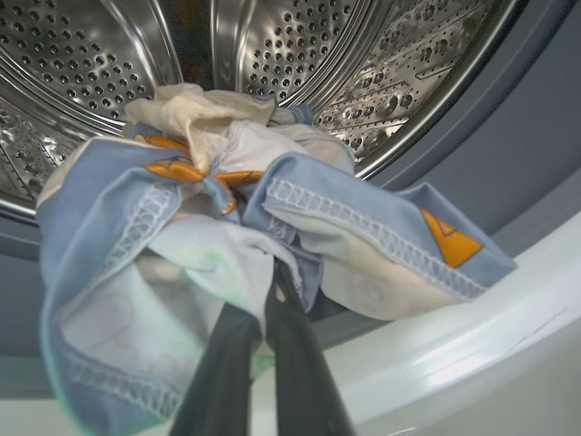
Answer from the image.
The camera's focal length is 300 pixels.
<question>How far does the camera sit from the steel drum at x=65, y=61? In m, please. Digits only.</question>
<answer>0.314</answer>
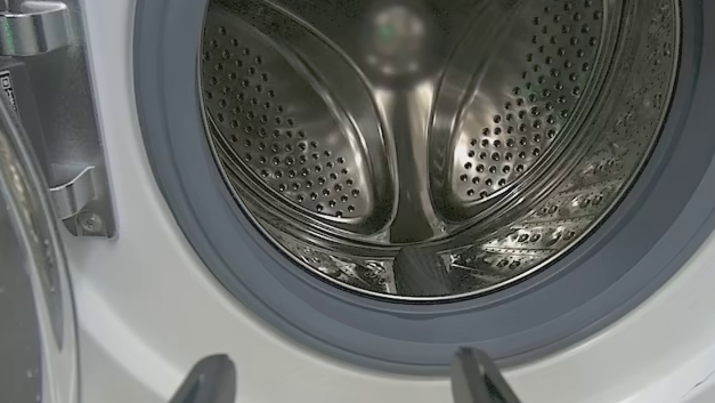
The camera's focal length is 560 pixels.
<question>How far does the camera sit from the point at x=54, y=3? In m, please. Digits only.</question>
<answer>0.258</answer>
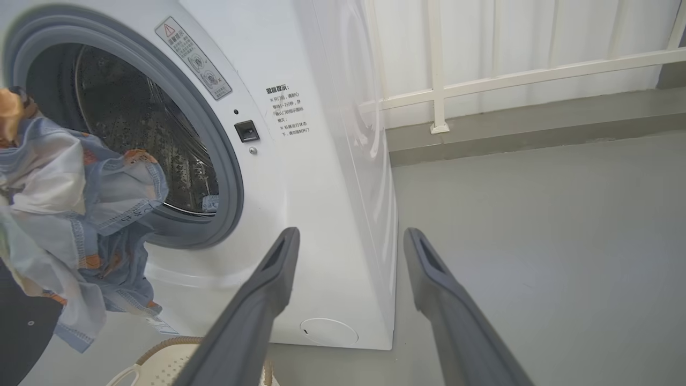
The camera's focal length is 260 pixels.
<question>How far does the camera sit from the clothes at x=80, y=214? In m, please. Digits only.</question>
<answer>0.254</answer>
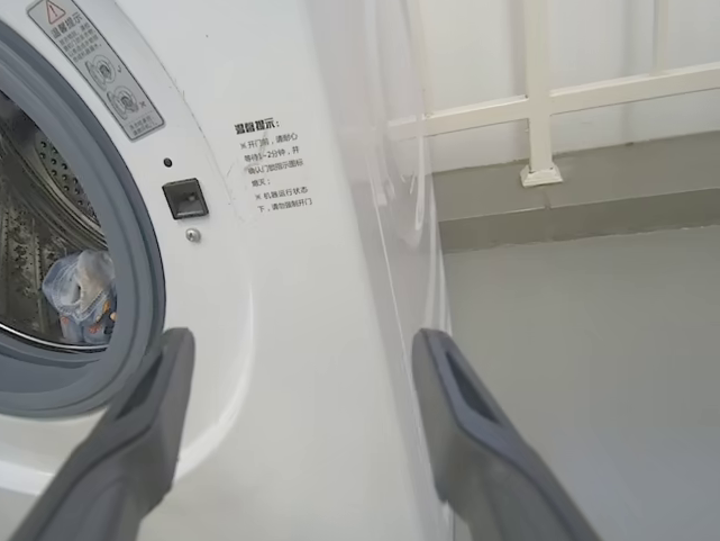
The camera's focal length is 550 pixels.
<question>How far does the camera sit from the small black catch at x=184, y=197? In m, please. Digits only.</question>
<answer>0.297</answer>
